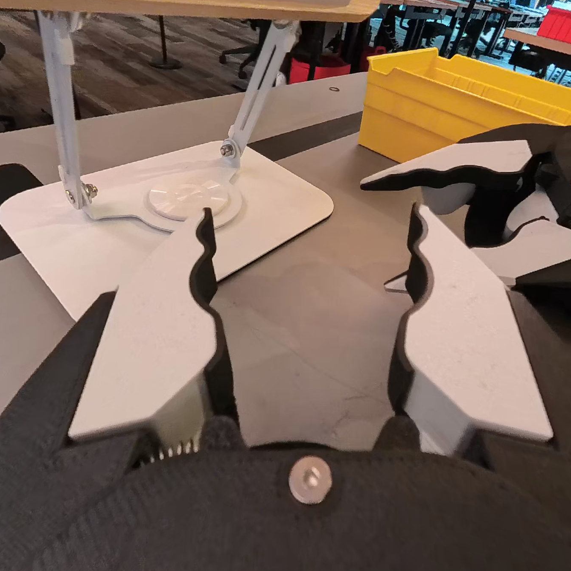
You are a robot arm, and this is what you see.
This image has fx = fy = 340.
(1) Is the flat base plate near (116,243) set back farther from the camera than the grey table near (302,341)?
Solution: yes
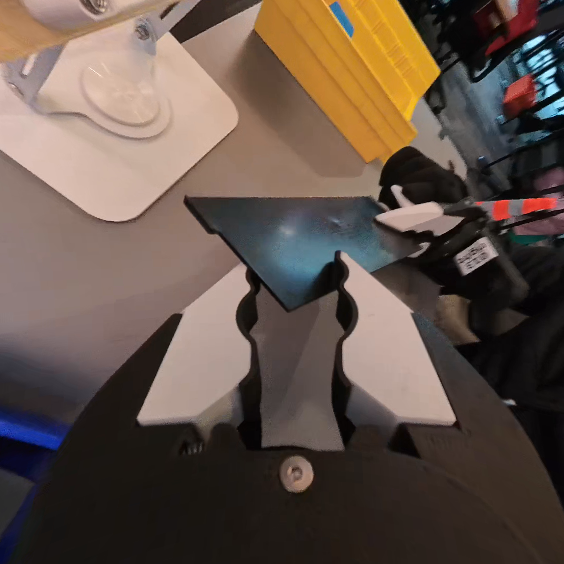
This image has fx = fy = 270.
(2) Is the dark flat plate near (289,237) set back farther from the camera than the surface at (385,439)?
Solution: yes
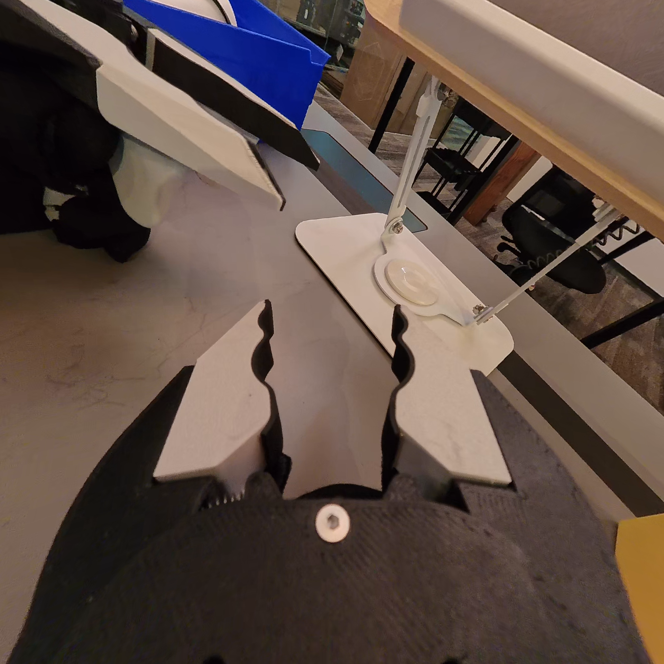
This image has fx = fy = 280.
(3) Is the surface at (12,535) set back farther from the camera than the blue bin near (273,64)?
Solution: no
